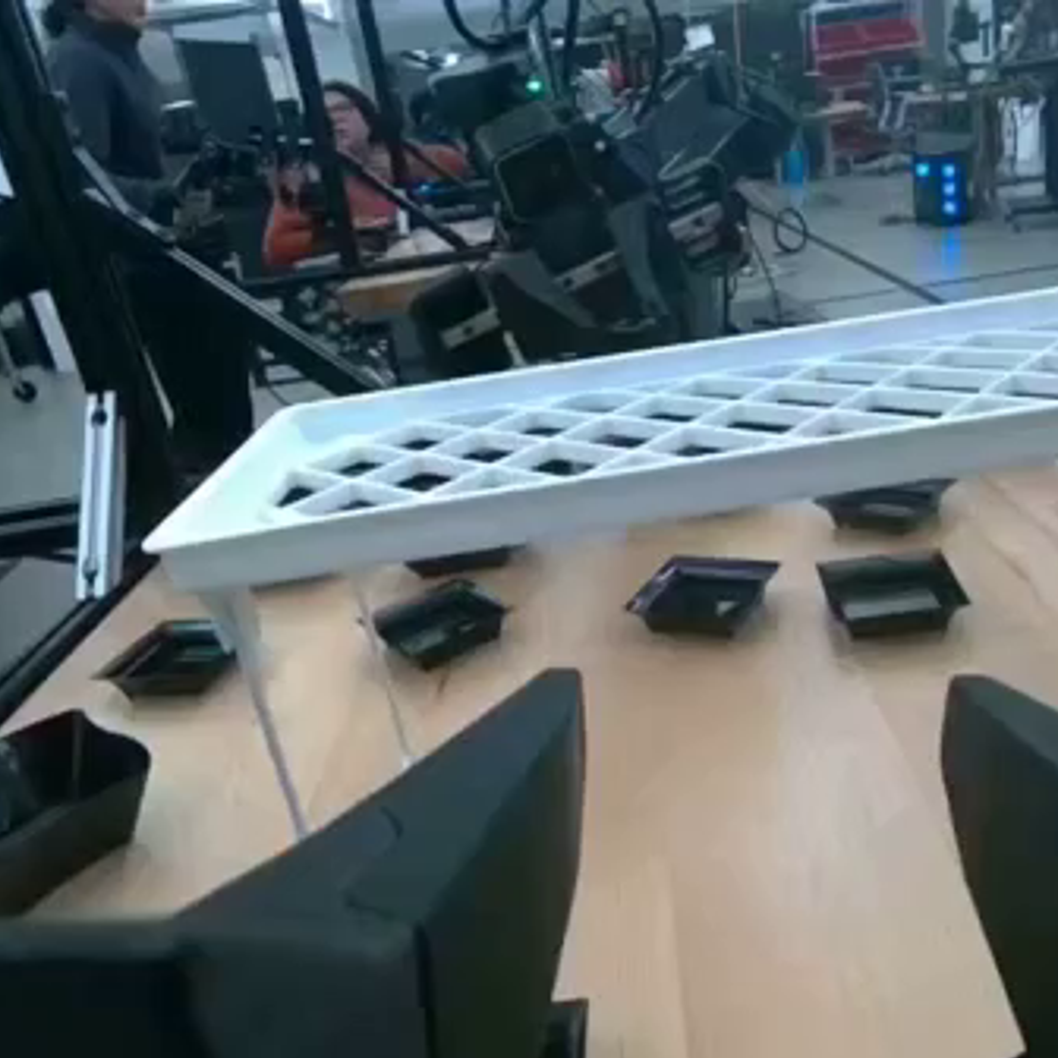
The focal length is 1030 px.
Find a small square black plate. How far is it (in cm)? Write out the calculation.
Position in the image: (700, 596)
Edges: (642, 591), (761, 601)
Span in pixels = √((761 - 642)² + (601 - 591)²) = 119 px
Actual span ≈ 5.9 cm
Depth = focal length × actual span / span in pixels = 1030 × 5.9 / 119 = 51.1 cm
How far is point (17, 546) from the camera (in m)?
0.736
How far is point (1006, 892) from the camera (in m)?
0.090
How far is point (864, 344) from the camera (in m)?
0.360
